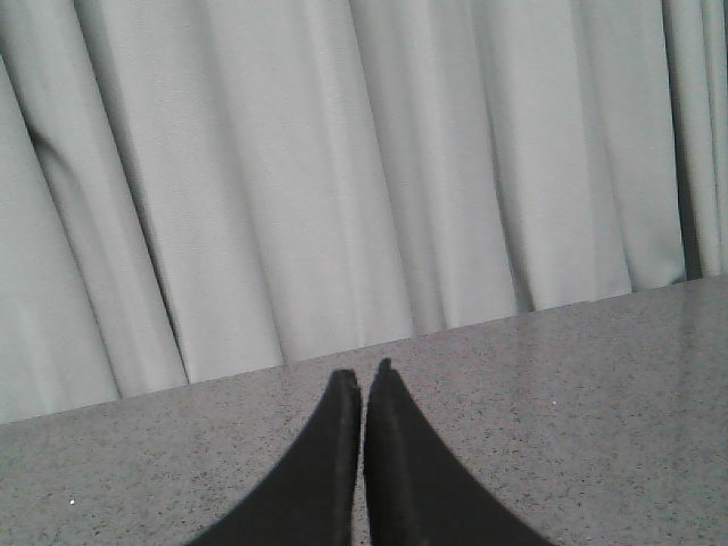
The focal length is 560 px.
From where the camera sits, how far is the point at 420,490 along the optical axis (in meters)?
0.072

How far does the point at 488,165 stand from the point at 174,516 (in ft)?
1.541

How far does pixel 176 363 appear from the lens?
0.620 meters

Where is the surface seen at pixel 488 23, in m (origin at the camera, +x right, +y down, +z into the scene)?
(0.137, -0.253, 0.628)

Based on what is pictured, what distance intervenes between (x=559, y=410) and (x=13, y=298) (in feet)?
1.750

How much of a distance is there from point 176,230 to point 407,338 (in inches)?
11.30

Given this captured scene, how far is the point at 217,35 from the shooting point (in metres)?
0.578

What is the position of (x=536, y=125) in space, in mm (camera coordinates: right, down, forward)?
(195, -142, 643)

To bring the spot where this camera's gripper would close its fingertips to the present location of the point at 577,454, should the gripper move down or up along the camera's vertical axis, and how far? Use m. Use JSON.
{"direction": "down", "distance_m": 0.118}

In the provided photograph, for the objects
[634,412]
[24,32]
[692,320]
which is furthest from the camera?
[692,320]

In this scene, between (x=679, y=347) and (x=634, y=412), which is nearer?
(x=634, y=412)

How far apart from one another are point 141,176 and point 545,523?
0.471 m

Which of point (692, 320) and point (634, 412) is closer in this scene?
point (634, 412)

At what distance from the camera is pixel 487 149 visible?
64.6 cm

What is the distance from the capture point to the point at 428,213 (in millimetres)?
646

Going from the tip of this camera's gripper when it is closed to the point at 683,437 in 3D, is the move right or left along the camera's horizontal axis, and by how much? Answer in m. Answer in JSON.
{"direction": "right", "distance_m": 0.238}

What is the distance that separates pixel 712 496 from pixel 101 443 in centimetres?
49.8

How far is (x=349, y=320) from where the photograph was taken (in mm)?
649

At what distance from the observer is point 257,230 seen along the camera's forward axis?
0.632m

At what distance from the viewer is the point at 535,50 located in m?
0.623

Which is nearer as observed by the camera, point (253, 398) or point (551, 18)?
point (253, 398)

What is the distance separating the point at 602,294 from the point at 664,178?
0.564ft

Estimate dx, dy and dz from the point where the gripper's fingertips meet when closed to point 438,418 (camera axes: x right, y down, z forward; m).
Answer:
(0.065, 0.114, 0.376)

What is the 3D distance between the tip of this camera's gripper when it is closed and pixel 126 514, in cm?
39.2

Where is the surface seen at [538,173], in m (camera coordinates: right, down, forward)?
(0.203, -0.090, 0.658)

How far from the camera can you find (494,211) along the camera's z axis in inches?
26.04

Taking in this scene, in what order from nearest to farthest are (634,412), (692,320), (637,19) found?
(634,412)
(692,320)
(637,19)
